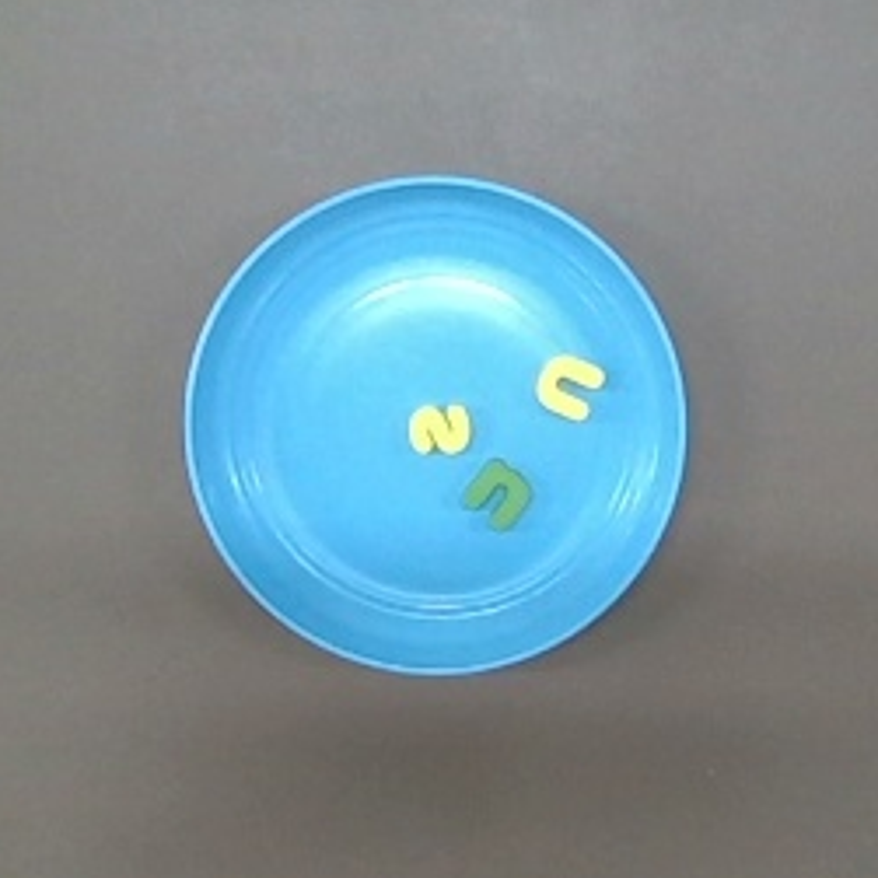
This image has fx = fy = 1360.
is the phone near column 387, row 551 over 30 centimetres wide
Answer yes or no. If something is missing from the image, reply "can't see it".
can't see it

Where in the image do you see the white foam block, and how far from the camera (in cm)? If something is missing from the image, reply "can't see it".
can't see it

